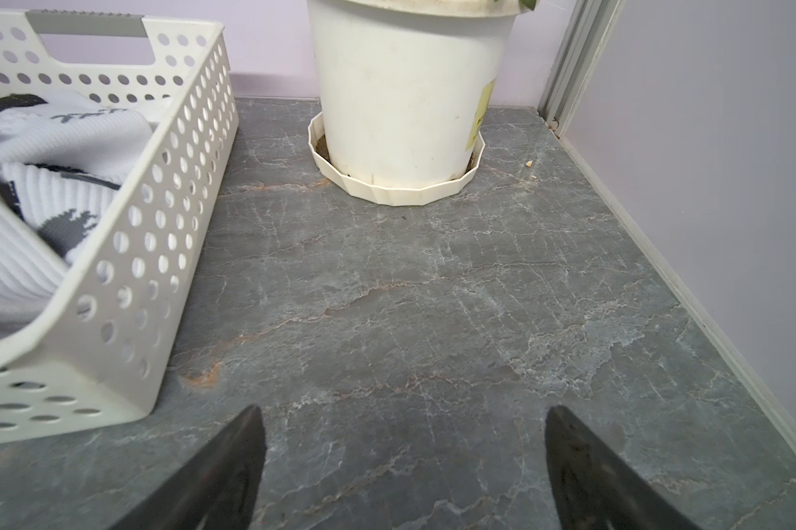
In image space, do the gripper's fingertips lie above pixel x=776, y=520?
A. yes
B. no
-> A
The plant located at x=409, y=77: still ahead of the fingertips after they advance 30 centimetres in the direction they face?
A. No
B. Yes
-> A
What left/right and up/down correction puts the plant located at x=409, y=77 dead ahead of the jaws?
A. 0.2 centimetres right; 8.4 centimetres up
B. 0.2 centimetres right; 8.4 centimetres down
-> A
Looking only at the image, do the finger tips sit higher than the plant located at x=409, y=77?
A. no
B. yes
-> A
